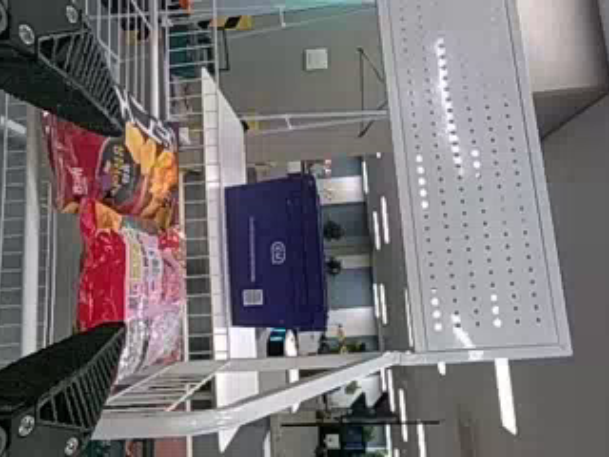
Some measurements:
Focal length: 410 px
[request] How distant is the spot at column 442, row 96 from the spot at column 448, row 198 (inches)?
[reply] 6 in.
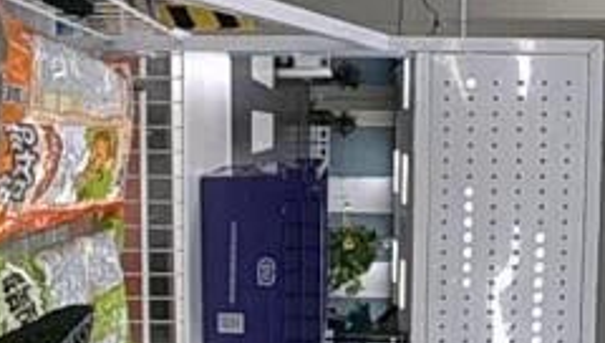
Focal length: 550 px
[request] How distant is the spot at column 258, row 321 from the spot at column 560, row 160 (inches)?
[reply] 42 in.
